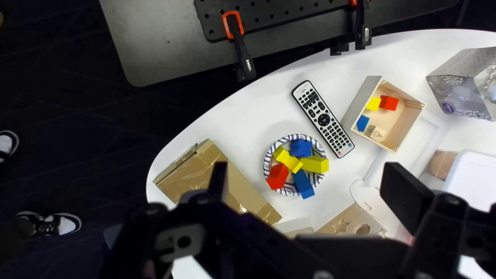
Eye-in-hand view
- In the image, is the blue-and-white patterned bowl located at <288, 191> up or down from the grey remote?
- down
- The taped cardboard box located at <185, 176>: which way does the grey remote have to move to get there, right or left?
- left
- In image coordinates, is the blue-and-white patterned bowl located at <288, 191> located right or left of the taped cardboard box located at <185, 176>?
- right
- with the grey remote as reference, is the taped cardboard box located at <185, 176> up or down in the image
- down
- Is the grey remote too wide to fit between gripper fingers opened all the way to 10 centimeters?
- no
